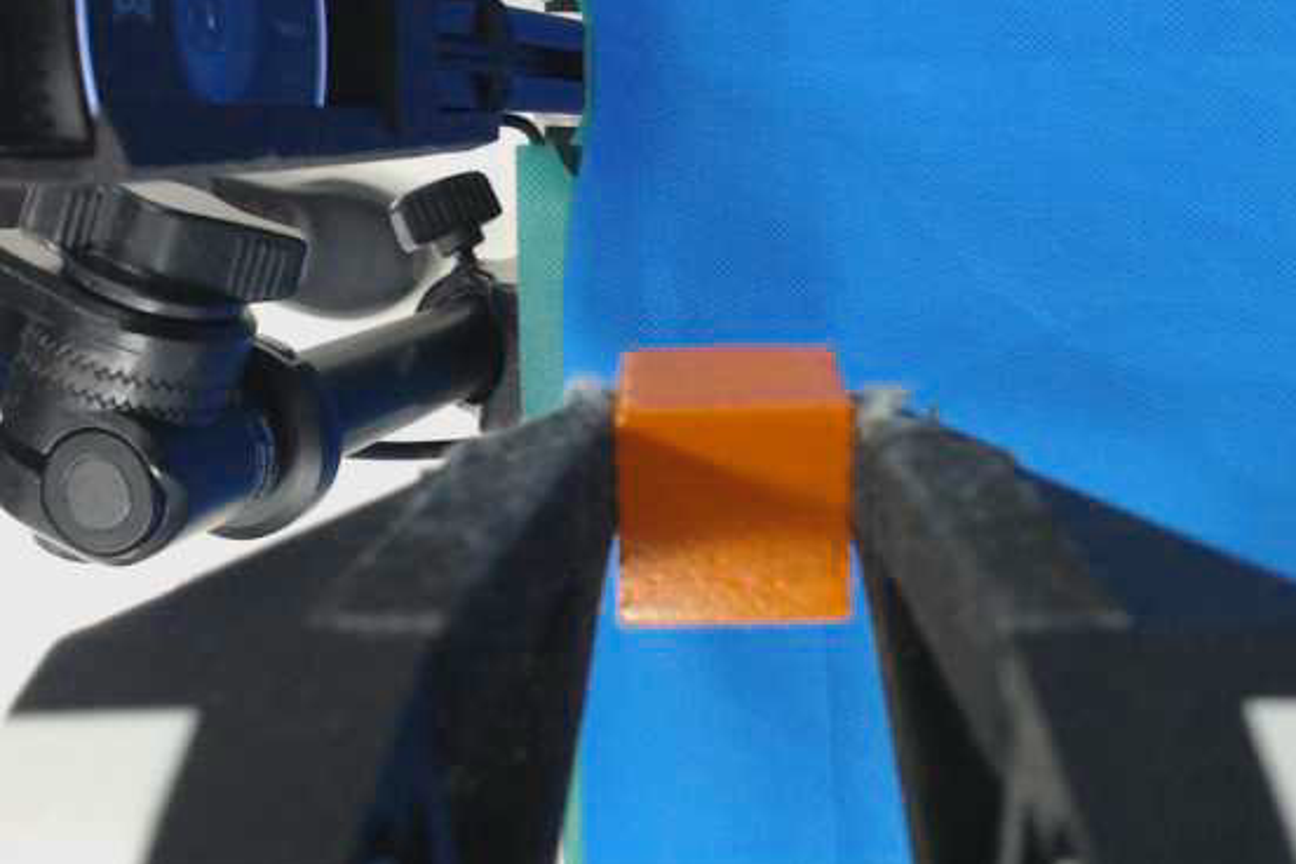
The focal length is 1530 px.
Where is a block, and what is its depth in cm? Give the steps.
Pixel: (731, 480)
Edge pixels: (734, 346), (734, 625)
Size in pixels = 625 − 346 = 279 px
Real size ≈ 3.0 cm
Depth = focal length × real size ÷ size in pixels = 1530 × 3.0 ÷ 279 = 16.5 cm
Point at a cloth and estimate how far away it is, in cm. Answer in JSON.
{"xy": [1057, 97], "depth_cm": 34.8}
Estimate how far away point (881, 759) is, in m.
0.373
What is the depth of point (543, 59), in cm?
30.2
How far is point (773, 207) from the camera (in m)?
0.354
